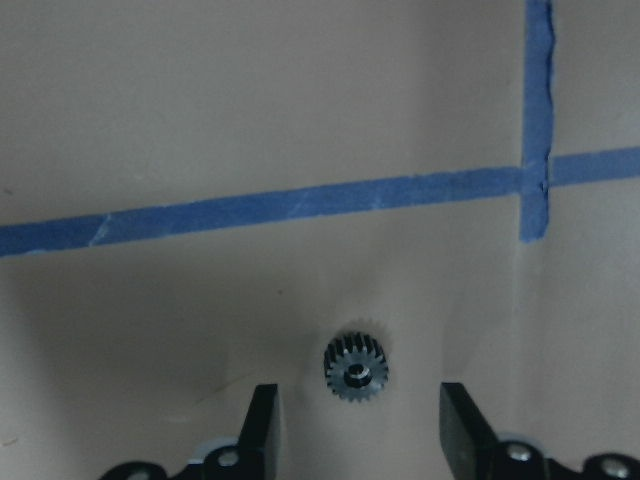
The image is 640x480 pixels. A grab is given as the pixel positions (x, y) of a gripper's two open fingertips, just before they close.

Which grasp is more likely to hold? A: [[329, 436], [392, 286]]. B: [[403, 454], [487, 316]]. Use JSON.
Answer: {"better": "A", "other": "misses"}

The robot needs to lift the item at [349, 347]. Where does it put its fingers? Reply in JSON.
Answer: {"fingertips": [[294, 378], [416, 349]]}

